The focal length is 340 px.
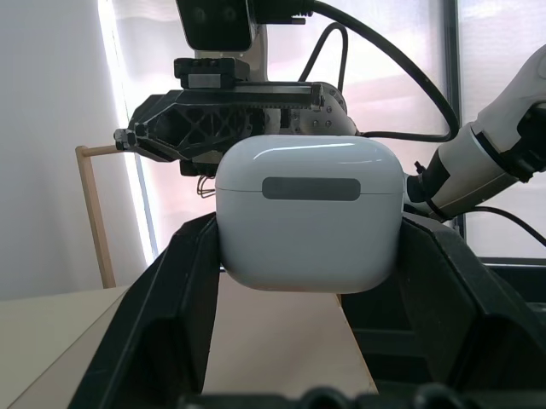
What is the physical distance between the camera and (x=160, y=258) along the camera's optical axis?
0.074m

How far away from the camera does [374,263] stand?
88 millimetres

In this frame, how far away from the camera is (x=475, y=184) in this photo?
11.68 inches

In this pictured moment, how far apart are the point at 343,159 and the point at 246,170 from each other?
25mm

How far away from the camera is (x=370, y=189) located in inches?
3.33

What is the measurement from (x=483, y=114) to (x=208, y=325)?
0.306 meters

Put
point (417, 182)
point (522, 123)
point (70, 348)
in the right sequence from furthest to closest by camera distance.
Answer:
point (70, 348)
point (417, 182)
point (522, 123)

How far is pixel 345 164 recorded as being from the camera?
0.276ft

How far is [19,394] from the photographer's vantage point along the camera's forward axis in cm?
39.3

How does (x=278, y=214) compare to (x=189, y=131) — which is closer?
(x=278, y=214)

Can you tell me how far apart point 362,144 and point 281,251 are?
0.114ft

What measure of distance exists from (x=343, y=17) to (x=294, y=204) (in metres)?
0.158

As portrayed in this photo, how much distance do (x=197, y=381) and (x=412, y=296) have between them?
0.055 metres

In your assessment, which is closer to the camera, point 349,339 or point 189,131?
point 189,131

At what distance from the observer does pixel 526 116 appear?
0.250 m

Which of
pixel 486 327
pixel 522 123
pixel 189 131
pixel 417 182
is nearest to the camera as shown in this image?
pixel 486 327

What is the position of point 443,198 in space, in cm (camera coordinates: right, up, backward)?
(16.6, 0.7, -32.2)

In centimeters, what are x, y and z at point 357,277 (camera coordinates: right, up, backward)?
(2.3, -1.9, -8.8)

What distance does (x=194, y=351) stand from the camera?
0.066 metres

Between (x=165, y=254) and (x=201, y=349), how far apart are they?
0.073 ft

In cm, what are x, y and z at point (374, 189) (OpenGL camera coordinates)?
(2.6, 0.4, -8.5)

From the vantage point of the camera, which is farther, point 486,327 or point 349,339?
point 349,339

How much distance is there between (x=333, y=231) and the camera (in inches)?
3.44
